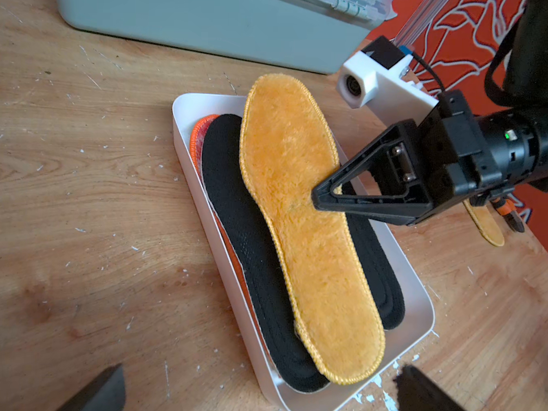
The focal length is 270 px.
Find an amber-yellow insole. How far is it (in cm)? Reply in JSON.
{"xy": [287, 142], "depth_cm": 23.1}
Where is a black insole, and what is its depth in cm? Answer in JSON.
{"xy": [235, 206], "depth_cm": 22.8}
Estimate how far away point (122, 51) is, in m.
0.298
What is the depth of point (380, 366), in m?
0.216
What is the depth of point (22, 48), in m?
0.248
